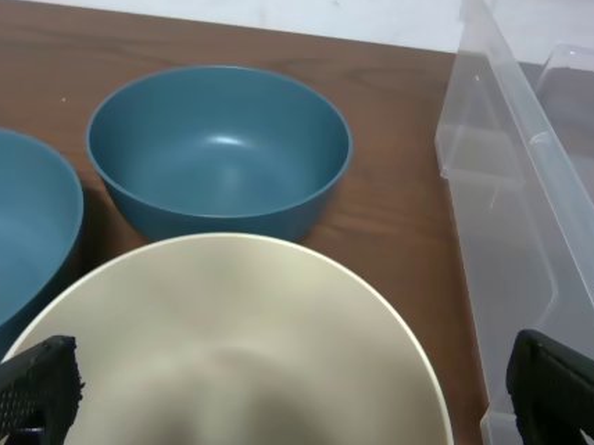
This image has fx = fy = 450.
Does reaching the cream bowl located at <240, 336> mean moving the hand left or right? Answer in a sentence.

Relative to my fingers, the cream bowl located at <240, 336> is on my left.

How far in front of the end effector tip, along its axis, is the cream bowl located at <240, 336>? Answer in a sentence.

In the gripper's forward direction, the gap from the tips to the cream bowl located at <240, 336> measures 4.2in.

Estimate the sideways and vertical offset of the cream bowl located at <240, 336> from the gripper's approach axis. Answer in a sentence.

In the gripper's frame, pointing the fingers straight at the cream bowl located at <240, 336> calls for a shift of 0.9in to the left and 3.7in down.

